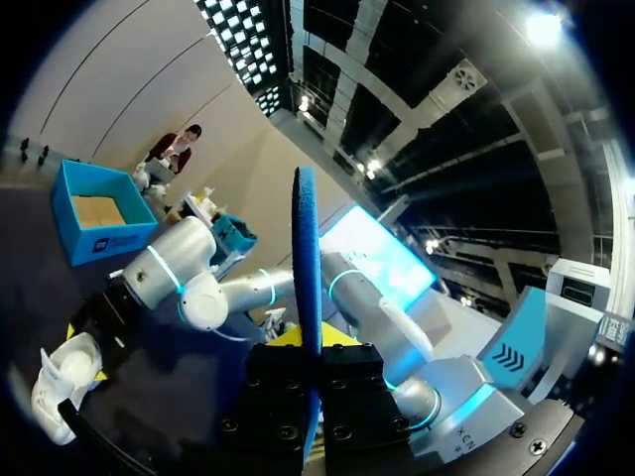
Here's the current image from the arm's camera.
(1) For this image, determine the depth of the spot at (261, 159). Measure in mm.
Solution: 2358 millimetres
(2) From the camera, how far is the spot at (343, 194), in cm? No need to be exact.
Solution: 226 centimetres
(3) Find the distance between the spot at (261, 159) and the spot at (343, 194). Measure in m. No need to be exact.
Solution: 1.09 metres
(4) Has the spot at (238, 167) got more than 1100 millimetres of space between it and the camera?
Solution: yep
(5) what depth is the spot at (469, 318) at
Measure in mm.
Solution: 2202 millimetres
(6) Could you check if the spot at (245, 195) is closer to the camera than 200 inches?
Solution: yep
